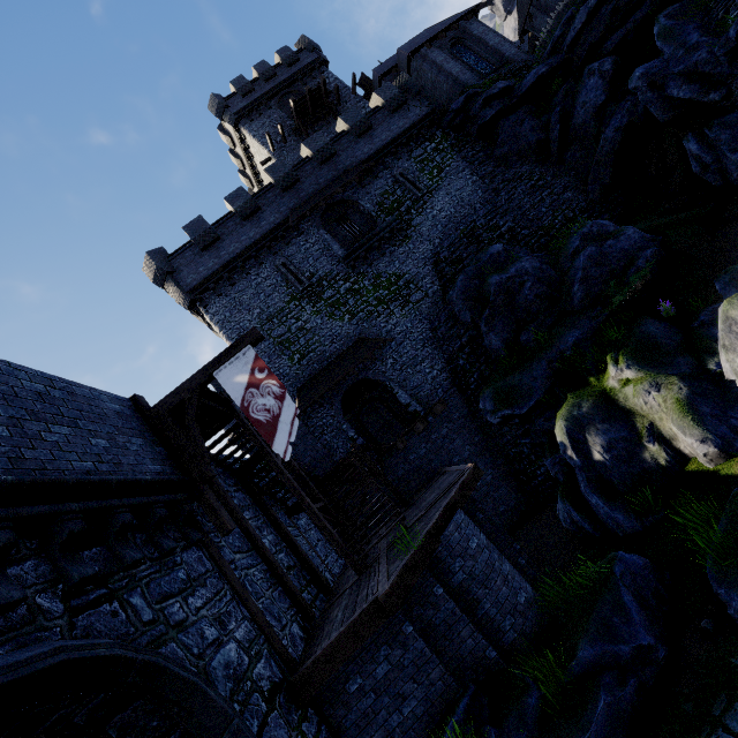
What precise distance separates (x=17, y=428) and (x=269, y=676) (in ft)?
19.0

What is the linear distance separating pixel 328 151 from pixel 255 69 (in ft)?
58.2

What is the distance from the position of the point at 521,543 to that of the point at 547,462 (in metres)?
3.94

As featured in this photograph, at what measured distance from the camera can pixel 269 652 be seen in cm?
713

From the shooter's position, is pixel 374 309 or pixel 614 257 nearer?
pixel 614 257

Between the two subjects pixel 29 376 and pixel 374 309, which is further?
pixel 374 309

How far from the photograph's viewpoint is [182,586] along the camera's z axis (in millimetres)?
6418

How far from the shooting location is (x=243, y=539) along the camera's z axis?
9727 millimetres

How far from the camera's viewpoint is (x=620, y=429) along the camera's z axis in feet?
34.9

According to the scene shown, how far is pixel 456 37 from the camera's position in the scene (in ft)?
85.3

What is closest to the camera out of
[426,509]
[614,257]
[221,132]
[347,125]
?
[426,509]

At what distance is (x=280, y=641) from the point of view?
7.57 m

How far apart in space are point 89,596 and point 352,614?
474cm

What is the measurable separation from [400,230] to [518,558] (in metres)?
17.9

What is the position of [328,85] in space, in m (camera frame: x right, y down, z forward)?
(-3.65, -25.27, 32.94)

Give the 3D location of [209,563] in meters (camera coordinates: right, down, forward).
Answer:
(-3.30, 4.01, 7.62)

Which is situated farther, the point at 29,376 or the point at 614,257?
the point at 614,257

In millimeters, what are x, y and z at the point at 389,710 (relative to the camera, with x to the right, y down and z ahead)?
(384, 6508, 7023)

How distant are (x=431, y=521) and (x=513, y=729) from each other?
3715 mm

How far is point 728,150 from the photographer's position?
1335cm

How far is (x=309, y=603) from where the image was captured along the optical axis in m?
10.2

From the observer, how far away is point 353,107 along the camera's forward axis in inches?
926

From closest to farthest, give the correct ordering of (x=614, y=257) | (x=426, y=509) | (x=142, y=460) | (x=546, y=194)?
(x=142, y=460) < (x=426, y=509) < (x=614, y=257) < (x=546, y=194)
